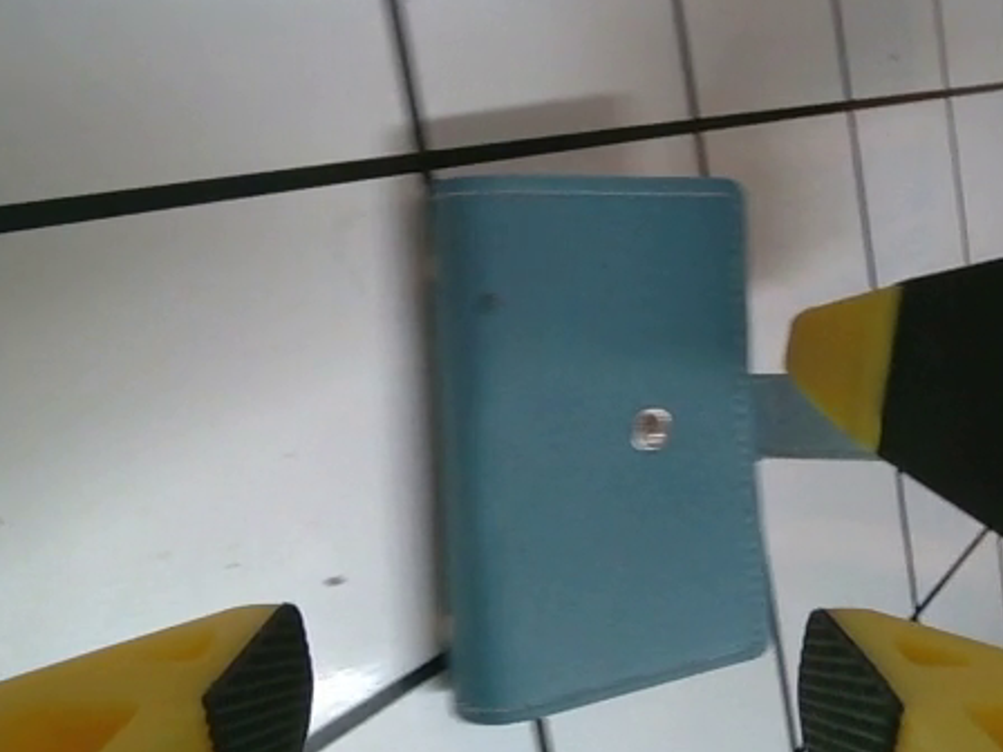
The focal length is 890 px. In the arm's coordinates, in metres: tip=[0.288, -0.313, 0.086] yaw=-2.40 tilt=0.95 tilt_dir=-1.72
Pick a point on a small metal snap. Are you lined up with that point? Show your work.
Small metal snap: pixel (652, 430)
Spot straight below the gripper: (212, 557)
Offset right in the image: about 0.079 m
Offset up in the image: about 0.018 m
Image right, in the arm's axes = (cos(yaw), sin(yaw)) = (cos(-2.40), sin(-2.40)) = (-0.737, -0.675)
Image up, in the arm's axes = (-sin(yaw), cos(yaw)) = (0.675, -0.737)
Move = offset right * image right + offset up * image up = 0.079 * (-0.737, -0.675) + 0.018 * (0.675, -0.737) = (-0.046, -0.067) m
Goal = tip + move = (0.288, -0.313) + (-0.046, -0.067) = (0.242, -0.380) m
Distance to move = sqrt((-0.046)^2 + (-0.067)^2) = 0.081 m
Lined up (within 0.02 m)? 0.081 >= 0.02, so no
